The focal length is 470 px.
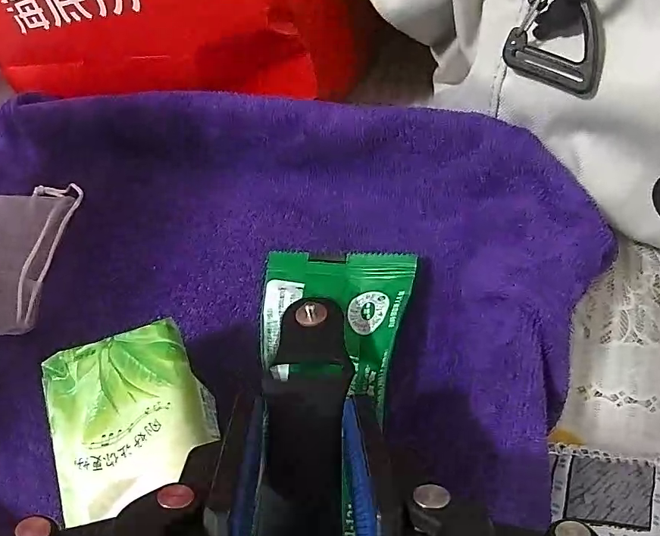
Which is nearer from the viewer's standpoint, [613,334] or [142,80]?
[613,334]

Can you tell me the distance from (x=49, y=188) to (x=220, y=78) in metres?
0.11

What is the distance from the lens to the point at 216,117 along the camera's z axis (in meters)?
0.18

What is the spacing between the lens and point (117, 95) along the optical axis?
0.20m

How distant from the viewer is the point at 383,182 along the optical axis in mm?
174

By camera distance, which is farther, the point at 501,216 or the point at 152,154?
the point at 152,154

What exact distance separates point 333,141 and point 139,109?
3.68 inches

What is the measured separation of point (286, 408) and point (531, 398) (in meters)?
0.07

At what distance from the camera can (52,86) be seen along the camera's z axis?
8.74 inches

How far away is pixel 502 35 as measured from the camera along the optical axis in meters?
0.14

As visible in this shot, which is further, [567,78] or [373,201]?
[373,201]

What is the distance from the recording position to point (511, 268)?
0.444 ft

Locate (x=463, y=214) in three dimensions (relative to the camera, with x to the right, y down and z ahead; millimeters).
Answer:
(47, -19, 158)

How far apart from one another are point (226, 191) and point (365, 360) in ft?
0.32

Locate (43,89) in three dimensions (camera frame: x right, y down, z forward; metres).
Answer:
(-0.170, -0.110, 0.227)

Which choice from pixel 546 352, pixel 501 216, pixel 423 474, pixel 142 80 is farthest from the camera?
pixel 142 80

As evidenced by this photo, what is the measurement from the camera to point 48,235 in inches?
7.63

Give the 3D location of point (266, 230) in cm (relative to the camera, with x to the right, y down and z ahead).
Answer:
(-2.5, -1.5, 18.4)

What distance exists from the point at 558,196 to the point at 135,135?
0.593ft

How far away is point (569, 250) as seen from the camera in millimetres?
127

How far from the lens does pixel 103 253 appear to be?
0.19 meters

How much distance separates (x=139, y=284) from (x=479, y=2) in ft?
0.56

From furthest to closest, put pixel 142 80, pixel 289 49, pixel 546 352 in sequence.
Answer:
pixel 142 80
pixel 289 49
pixel 546 352
